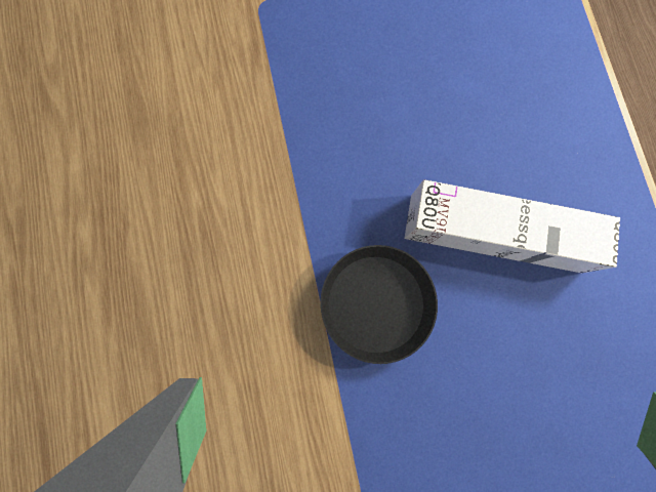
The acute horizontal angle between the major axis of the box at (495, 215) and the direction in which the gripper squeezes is 9°.
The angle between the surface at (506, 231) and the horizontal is 0°.
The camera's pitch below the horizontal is 80°.
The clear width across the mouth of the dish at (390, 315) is 11 centimeters.
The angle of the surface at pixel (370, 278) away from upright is 90°.
